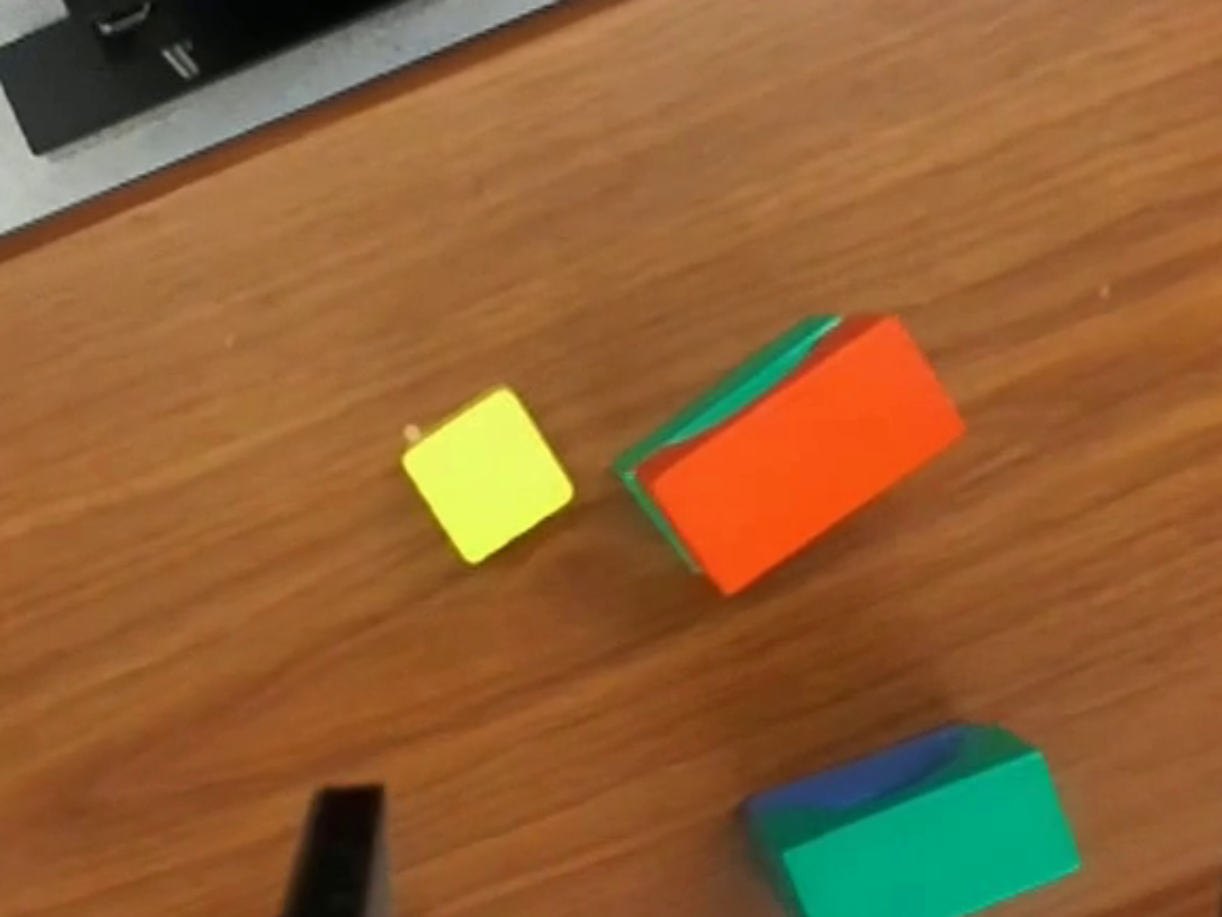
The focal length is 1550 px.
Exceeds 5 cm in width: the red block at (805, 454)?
nope

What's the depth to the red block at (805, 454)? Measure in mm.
324

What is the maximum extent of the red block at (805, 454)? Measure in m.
0.06

